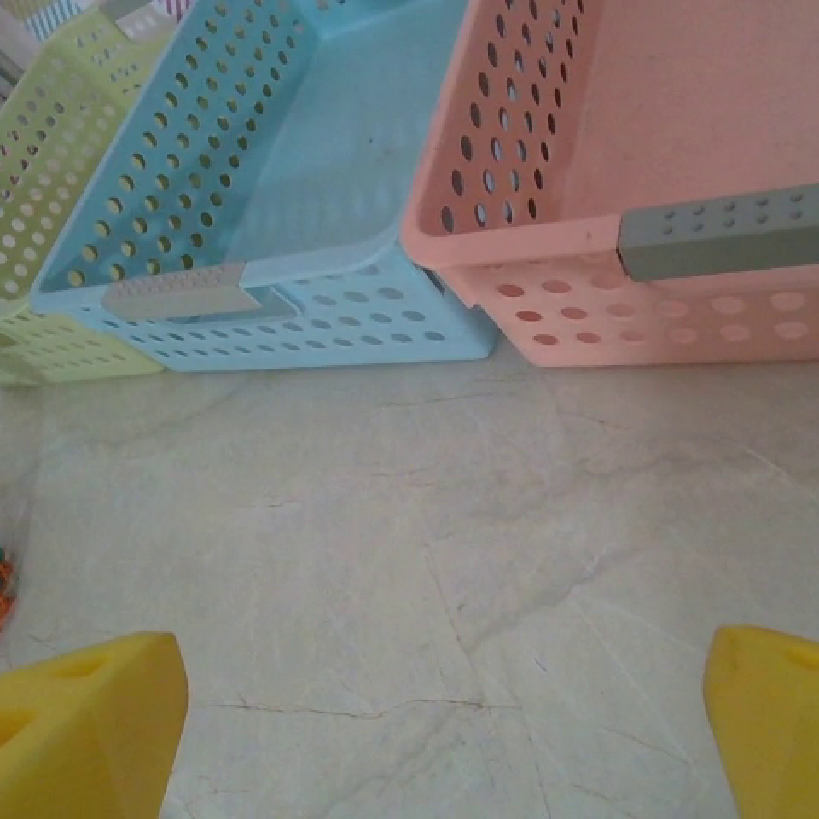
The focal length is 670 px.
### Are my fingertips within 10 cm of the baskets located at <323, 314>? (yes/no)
no

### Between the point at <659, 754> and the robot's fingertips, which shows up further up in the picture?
the robot's fingertips

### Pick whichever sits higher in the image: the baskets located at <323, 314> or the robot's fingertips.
the baskets located at <323, 314>

